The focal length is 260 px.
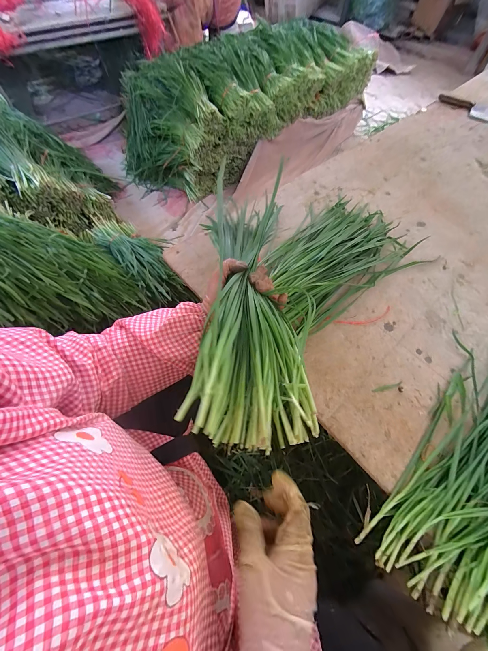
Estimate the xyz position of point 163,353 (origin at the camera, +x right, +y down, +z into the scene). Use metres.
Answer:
(-0.099, 0.034, 0.318)

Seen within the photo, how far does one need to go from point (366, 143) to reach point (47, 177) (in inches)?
39.73

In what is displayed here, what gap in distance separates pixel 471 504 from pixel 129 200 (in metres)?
1.433

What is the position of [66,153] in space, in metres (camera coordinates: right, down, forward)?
(-0.735, -0.711, 1.063)

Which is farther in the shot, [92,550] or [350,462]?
[350,462]

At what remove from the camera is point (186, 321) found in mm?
332

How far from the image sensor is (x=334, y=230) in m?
0.550

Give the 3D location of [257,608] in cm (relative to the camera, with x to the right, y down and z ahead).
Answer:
(1.1, 22.4, 20.4)

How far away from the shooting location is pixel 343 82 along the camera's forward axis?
1.134 meters

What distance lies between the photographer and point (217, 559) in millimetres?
285

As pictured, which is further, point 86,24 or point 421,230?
point 86,24

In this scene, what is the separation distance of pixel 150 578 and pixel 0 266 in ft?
1.971

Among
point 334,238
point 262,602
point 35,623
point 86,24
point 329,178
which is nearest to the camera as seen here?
point 35,623

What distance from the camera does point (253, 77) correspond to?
3.352ft

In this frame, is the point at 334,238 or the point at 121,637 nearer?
the point at 121,637

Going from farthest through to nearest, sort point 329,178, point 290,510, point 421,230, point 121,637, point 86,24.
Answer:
point 86,24 → point 329,178 → point 421,230 → point 290,510 → point 121,637

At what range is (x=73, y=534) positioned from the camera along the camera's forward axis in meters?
0.141

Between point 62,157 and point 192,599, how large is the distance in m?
1.428

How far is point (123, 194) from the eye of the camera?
1.209 meters

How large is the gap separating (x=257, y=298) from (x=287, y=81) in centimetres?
117.3

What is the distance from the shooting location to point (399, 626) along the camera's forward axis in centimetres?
41.5

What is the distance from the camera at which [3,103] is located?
41.06 inches

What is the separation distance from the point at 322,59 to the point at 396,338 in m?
1.407
